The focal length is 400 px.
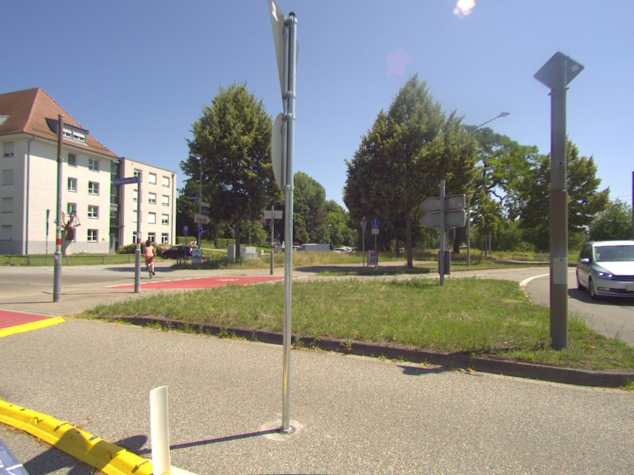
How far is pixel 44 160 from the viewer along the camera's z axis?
128 feet

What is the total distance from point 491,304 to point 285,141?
7.76m

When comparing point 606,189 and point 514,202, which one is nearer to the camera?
point 606,189

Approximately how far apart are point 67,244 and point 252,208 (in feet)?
78.9

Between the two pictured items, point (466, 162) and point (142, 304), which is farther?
point (466, 162)

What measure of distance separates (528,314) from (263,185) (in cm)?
2042

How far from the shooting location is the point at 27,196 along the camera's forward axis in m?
37.3

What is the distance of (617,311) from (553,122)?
6492 mm

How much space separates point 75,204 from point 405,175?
37.4 metres

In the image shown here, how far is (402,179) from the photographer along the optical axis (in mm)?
23204

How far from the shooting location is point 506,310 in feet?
26.5

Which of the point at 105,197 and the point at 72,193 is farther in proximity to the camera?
the point at 105,197

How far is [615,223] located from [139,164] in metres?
80.0

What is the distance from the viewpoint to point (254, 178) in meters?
24.4

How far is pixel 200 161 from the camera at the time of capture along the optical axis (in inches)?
1018

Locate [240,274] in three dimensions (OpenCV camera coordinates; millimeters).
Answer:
(-4154, 1978, 21261)

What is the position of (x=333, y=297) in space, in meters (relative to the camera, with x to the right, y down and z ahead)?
(0.42, 1.49, 10.14)

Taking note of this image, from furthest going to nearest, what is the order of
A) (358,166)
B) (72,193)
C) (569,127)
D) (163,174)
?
(163,174), (72,193), (358,166), (569,127)

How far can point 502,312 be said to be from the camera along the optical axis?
802 cm

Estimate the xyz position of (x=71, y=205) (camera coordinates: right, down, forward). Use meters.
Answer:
(-27.09, -3.42, 42.12)

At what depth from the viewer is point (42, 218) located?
3880 centimetres

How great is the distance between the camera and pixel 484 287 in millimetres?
12688

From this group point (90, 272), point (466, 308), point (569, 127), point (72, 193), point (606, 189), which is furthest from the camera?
point (72, 193)
